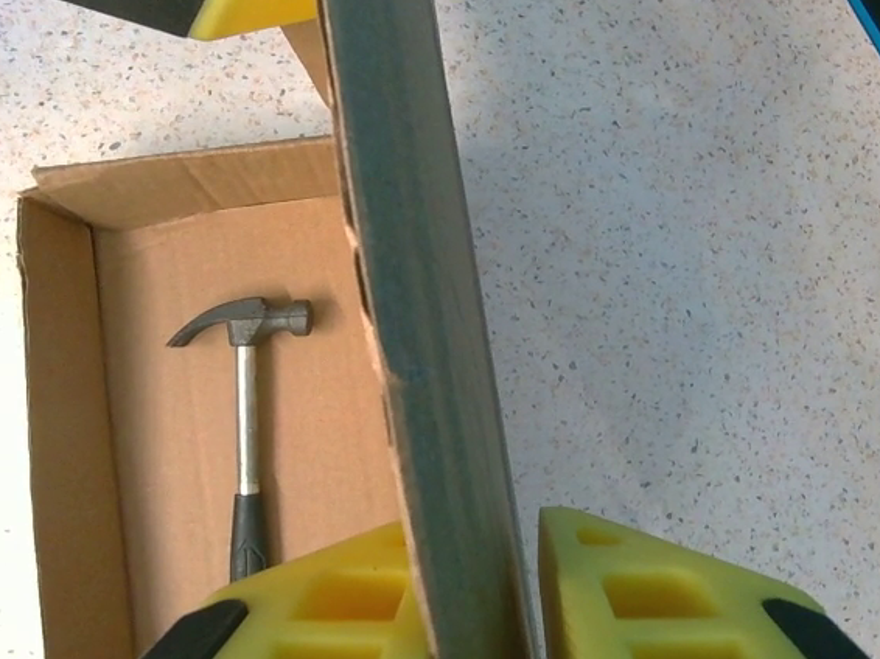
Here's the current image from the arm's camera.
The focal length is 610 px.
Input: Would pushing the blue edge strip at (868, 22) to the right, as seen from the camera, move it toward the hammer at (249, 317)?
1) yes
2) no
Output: 2)
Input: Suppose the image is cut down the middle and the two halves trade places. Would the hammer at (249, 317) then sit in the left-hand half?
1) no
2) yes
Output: 1)
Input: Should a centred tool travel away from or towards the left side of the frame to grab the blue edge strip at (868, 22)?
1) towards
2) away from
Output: 2)
